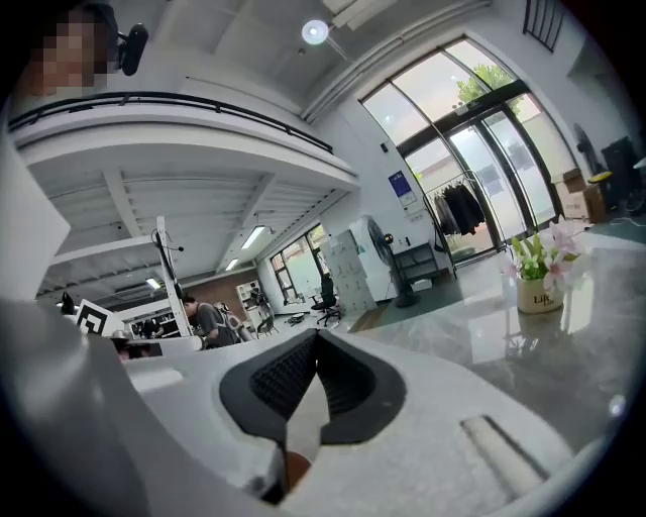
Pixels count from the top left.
Depth to the spot at (327, 198), please. -> 12.1 feet
Depth to the spot at (299, 289), please. -> 16.4 feet
Depth to the spot at (348, 115), please. -> 9.5 feet
Depth to the spot at (373, 307), please. -> 9.8 feet
Depth to the spot at (205, 212), please. -> 7.5 feet
Depth to the spot at (260, 157), please. -> 4.8 feet
If I'm looking through this camera, how far away is the spot at (275, 214)? -> 11.7 feet
